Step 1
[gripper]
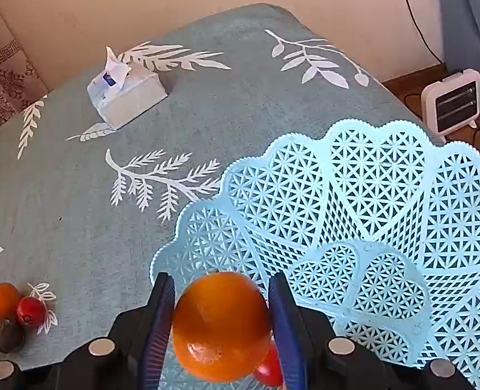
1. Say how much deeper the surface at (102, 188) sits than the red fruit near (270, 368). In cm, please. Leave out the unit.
20.4
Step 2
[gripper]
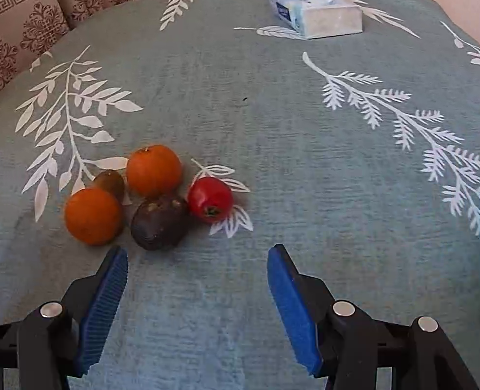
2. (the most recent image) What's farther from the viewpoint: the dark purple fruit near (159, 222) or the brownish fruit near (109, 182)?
brownish fruit
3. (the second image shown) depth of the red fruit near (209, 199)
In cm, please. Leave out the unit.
18.1
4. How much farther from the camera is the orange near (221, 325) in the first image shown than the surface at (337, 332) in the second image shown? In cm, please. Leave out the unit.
2.7
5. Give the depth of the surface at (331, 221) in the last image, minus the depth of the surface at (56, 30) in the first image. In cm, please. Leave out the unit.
-84.1
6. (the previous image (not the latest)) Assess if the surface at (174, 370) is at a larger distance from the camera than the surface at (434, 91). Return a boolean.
false
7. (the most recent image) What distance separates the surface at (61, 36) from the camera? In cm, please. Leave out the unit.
52.4
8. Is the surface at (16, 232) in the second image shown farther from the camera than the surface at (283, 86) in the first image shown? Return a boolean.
false
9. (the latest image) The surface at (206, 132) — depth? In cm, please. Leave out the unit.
25.1
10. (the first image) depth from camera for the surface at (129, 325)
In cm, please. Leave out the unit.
8.6
